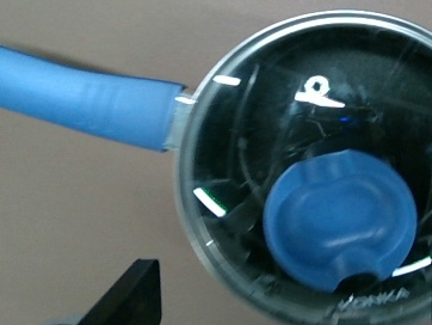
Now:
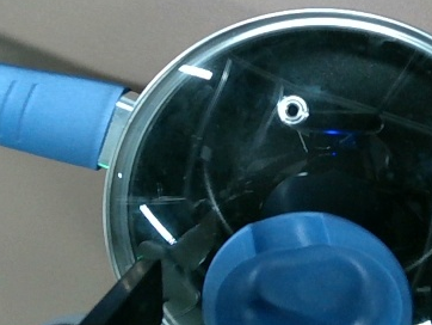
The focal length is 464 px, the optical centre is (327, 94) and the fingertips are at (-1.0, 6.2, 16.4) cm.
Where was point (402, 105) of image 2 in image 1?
[399, 89]
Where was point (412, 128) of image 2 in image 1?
[408, 108]
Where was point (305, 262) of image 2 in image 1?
[338, 189]
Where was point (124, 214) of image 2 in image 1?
[189, 192]
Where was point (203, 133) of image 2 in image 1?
[238, 125]
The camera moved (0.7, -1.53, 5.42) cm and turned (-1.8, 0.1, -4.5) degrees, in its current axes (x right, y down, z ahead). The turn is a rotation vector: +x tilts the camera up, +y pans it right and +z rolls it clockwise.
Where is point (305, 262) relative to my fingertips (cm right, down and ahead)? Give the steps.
In image 1: (338, 189)
Lens distortion: small
Without the rotation = (338, 189) rotated by (1.8, -0.1, 4.5) degrees = (330, 174)
Parallax in y = 174 - 262 = -88 px
Pixels from centre = 174 - 94 = 80 px
Depth = (focal length × move down - pixels from centre × move ahead) / parallax = (464 × (-1.53) - 80 × 5.42) / (-88) = (-709.92 - 433.6) / (-88) = -1143.52 / (-88) = 13.0 cm
Right of the camera = (x - centre x) × depth / focal length = (305 - 327) × 13.0 / 464 = -0.6 cm
Down from the camera = (y - centre y) × depth / focal length = (262 - 94) × 13.0 / 464 = 4.7 cm
From the fingertips = (right, down, depth) - fingertips = (-0.6, 4.7, 13.0) - (-1.0, 6.2, 16.4) = (0.4, -1.5, -3.4) cm
Between the fingers? maybe
